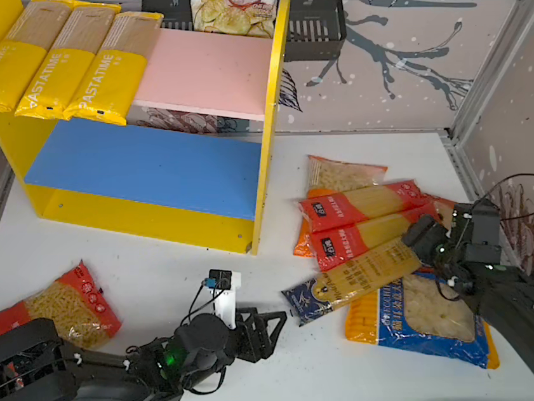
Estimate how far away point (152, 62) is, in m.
0.783
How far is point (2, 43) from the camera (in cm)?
79.6
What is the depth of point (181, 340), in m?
0.624
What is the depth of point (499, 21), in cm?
103.2
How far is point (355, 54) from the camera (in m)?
1.089
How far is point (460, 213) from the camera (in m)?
0.701
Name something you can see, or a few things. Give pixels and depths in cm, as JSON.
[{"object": "yellow pink blue shelf", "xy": [191, 161], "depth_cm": 99.7}, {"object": "orange macaroni bag", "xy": [324, 175], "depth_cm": 109.2}]
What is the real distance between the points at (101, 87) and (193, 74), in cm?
15.0
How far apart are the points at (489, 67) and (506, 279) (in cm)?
67.5
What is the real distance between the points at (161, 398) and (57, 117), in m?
0.429
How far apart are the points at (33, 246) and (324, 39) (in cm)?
77.2
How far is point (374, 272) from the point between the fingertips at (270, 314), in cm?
23.7
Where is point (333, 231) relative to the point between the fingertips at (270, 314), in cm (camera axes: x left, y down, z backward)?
-15.2, -12.8, -15.9
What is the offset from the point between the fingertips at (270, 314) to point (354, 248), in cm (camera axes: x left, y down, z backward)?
-19.1, -9.5, -14.2
